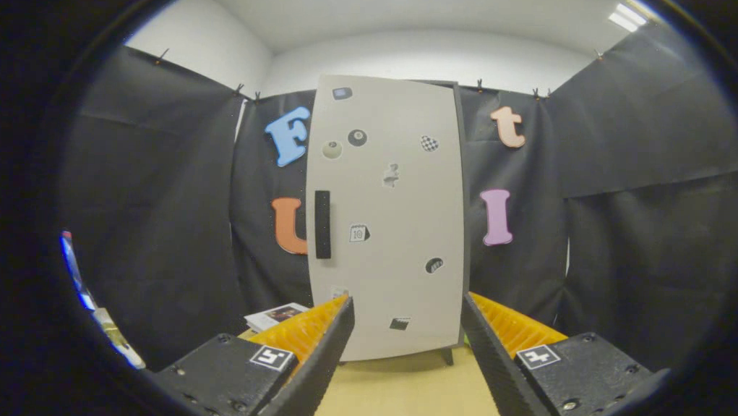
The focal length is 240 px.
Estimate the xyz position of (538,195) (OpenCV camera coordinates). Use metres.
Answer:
(0.890, -0.082, 1.021)

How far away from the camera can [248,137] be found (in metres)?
1.195

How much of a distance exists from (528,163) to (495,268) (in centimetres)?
66.7

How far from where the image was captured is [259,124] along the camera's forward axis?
1.244 m

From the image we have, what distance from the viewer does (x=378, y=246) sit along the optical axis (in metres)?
0.475

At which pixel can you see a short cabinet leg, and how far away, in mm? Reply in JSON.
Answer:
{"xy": [447, 357], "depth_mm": 574}

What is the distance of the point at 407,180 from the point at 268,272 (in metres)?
0.948

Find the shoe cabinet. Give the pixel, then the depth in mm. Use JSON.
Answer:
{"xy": [387, 219], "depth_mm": 486}

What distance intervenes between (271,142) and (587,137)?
1.711m

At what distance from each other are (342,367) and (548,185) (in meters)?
1.352

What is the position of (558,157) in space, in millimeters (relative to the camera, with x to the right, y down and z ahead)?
(1054, -345, 998)

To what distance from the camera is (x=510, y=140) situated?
3.526 feet

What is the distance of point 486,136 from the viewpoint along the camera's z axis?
1.106 metres

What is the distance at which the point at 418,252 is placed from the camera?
0.494 m

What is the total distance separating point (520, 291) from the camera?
3.242 feet

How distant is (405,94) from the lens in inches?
20.38

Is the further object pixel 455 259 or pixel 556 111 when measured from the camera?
pixel 556 111

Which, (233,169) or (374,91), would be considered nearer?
(374,91)

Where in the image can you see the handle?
(322, 224)

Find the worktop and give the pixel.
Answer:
(401,400)
